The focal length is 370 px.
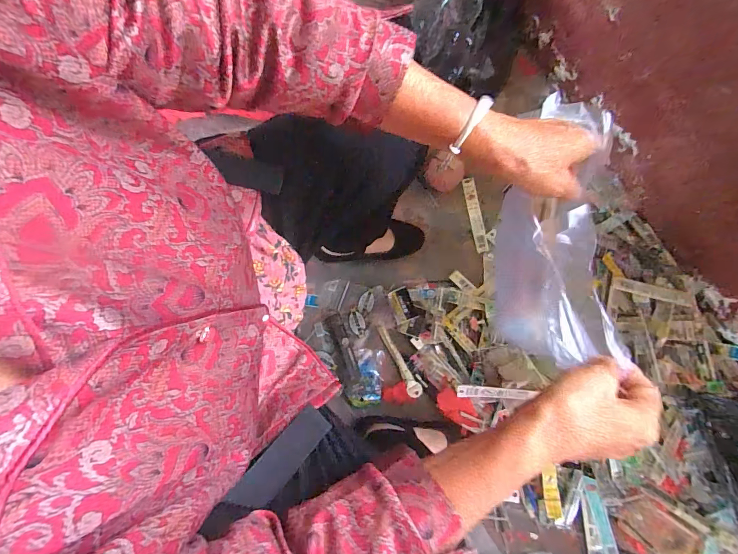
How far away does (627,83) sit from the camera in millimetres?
718

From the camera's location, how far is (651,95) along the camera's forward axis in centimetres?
69.3

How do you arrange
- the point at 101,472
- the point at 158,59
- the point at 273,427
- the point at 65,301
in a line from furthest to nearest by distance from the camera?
the point at 273,427 > the point at 158,59 > the point at 101,472 > the point at 65,301

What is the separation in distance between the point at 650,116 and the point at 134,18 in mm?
868

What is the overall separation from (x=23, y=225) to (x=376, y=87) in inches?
8.15

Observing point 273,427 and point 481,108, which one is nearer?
point 481,108

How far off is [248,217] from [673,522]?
2.804 ft

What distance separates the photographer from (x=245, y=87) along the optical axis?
250mm

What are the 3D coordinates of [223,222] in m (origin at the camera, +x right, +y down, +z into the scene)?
(-0.100, -0.038, 0.255)

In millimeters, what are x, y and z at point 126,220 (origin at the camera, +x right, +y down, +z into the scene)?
(-119, -28, 180)

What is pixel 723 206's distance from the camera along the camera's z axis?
2.196ft

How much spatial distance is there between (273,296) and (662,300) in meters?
0.73

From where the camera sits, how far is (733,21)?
0.55 meters

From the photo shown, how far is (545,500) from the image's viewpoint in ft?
2.09

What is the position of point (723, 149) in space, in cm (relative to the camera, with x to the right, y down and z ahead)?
(61.9, -22.2, 64.3)

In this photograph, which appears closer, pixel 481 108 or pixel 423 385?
pixel 481 108

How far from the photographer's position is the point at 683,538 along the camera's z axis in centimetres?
64.5

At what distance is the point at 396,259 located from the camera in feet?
2.52

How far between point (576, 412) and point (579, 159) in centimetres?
19.0

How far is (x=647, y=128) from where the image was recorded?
0.72 m

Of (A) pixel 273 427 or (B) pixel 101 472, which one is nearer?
(B) pixel 101 472

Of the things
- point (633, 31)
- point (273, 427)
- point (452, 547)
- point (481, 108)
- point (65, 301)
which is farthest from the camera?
point (633, 31)

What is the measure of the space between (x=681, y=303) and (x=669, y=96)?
384 mm
